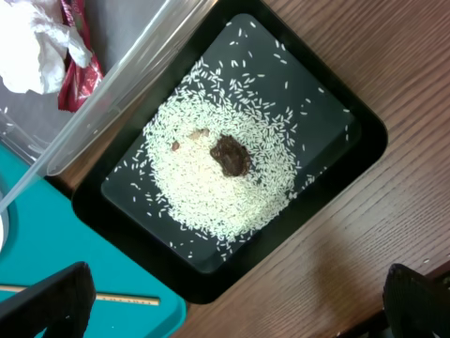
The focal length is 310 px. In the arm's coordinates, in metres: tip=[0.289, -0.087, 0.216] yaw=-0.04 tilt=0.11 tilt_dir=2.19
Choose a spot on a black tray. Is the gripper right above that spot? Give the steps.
Black tray: pixel (199, 276)
Spot straight below the gripper: (253, 127)
Gap right in the image ≈ -0.062 m
Gap up in the image ≈ -0.181 m
Image right, in the arm's axes = (cos(yaw), sin(yaw)) = (cos(-0.04), sin(-0.04)) = (0.999, -0.040)
Image up, in the arm's axes = (-sin(yaw), cos(yaw)) = (0.040, 0.999)
Move = gap right × image right + gap up × image up = -0.062 × (0.999, -0.040) + (-0.181) × (0.040, 0.999) = (-0.069, -0.178) m
New position = tip + move = (0.289, -0.087) + (-0.069, -0.178) = (0.220, -0.265) m
Length of the move = √((-0.069)² + (-0.178)²) = 0.191 m
Lined up (within 0.02 m)? 0.191 ≥ 0.02, so no
